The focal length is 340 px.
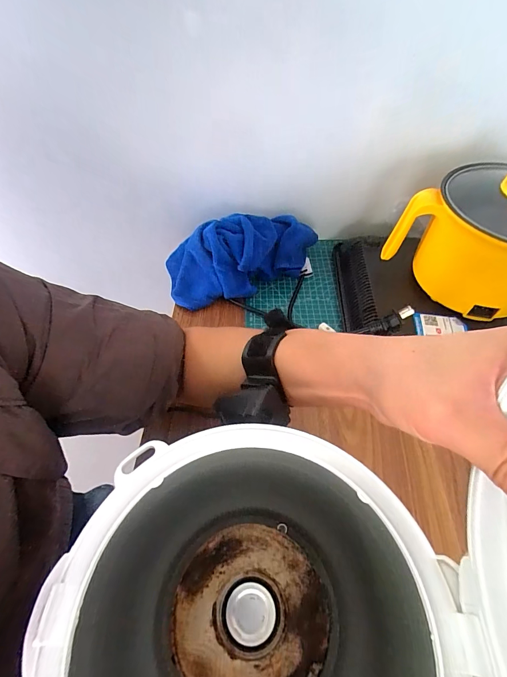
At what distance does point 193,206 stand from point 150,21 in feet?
1.031

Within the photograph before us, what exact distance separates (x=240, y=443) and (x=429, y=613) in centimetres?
13.1

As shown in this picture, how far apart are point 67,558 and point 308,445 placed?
150 millimetres

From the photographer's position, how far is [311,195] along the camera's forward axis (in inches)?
20.69

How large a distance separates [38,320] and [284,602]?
27.1 cm

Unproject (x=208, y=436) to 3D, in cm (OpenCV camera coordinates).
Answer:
(-3.0, 6.5, 22.4)

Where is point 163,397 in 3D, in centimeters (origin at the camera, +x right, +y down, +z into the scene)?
(-8.6, 5.6, 32.2)

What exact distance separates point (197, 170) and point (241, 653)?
0.543 metres

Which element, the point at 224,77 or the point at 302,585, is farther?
the point at 224,77

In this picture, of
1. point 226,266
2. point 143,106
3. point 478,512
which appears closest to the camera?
point 478,512

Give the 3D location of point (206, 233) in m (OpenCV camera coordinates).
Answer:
(-0.069, -0.154, 0.494)

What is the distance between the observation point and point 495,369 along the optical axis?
15.7cm

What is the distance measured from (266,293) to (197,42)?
32.1cm

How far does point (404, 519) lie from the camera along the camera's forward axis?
193 mm

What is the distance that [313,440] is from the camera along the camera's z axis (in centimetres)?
22.2

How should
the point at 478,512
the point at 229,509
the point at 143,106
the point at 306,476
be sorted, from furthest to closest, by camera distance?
the point at 143,106
the point at 229,509
the point at 306,476
the point at 478,512

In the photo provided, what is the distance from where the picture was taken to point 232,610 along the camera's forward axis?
23.8 cm

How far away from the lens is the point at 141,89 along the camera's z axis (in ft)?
1.261

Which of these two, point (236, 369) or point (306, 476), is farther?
point (236, 369)

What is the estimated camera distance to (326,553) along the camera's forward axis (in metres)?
0.271

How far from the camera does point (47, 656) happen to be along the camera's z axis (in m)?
0.159

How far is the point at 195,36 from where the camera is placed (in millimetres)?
257
